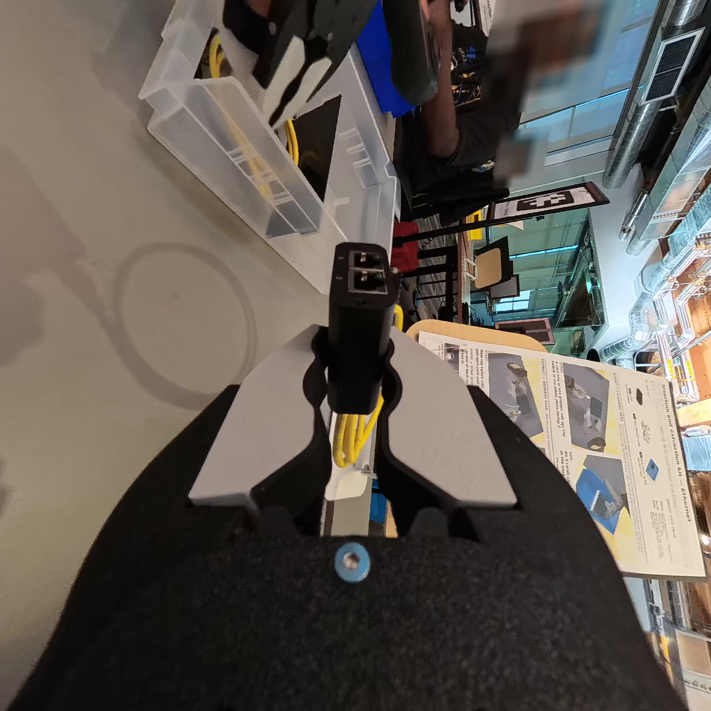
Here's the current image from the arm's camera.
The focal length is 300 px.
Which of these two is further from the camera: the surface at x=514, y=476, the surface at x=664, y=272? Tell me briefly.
The surface at x=664, y=272, by depth.
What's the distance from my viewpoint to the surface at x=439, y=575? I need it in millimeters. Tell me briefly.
About 48 mm.
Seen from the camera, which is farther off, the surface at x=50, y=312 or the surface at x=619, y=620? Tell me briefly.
I'd go with the surface at x=50, y=312.
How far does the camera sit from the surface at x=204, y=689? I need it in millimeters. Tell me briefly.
Close to 37 mm.
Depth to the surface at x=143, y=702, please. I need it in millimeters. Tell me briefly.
36 mm.
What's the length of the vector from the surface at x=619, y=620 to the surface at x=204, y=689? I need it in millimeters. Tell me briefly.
About 61 mm apart.
